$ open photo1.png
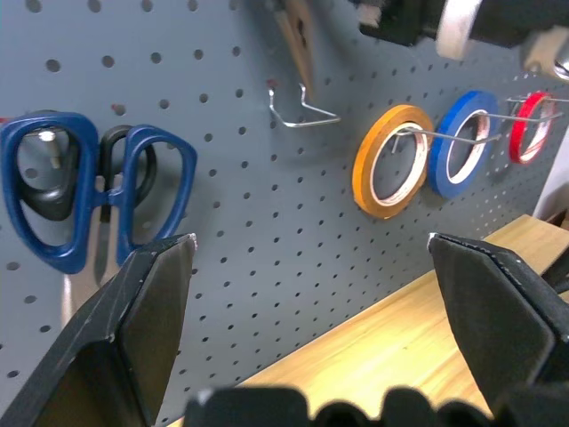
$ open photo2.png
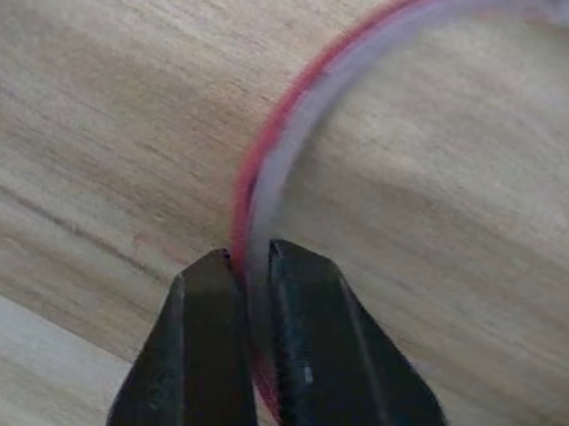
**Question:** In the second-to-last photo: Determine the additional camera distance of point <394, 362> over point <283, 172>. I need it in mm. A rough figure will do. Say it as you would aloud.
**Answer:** ninety-seven millimetres

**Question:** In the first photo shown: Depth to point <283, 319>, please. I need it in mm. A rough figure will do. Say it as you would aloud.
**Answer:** three hundred thirty-three millimetres

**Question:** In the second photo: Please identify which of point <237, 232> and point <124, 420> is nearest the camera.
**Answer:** point <124, 420>

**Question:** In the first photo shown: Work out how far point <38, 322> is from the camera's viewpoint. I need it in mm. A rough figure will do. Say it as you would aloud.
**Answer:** two hundred eleven millimetres

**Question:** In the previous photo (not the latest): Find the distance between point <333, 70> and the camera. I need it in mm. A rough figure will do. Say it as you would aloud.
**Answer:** two hundred forty-seven millimetres

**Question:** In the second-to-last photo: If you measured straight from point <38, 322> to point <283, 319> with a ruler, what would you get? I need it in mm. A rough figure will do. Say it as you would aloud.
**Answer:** one hundred ninety-five millimetres

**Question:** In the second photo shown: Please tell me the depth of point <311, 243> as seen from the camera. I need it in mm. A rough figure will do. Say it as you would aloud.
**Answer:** one hundred ten millimetres

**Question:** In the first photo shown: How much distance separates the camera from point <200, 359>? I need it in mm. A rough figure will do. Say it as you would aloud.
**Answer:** two hundred ninety-five millimetres

